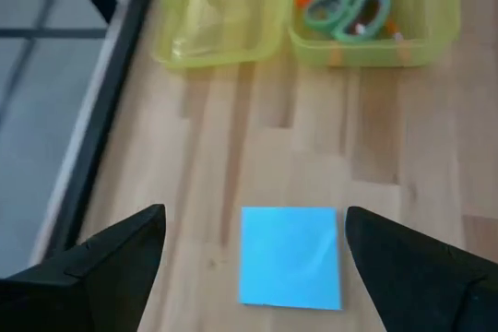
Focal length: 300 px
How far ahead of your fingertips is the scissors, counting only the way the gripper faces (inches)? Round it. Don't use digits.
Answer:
Nine inches.
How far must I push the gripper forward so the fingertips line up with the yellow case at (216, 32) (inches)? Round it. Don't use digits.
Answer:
Ten inches.
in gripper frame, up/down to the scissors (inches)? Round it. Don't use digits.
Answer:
Up by four inches.
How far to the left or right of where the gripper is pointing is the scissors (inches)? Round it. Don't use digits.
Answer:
Right by four inches.
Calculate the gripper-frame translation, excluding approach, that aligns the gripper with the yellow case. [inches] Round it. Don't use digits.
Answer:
Left by one inch; up by three inches.
